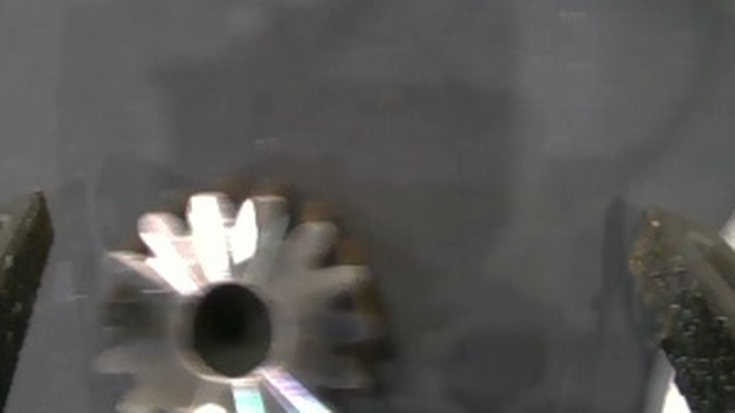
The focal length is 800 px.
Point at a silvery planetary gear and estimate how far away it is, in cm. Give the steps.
Location: (234, 320)
Edge pixels: (111, 328), (372, 328)
Span in the image = 372 - 111 = 261 px
Actual span ≈ 3.9 cm
Depth = focal length × actual span / span in the image = 800 × 3.9 / 261 = 12.0 cm
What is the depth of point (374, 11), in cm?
13.3
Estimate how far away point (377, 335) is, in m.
0.144
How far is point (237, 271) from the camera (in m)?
0.118
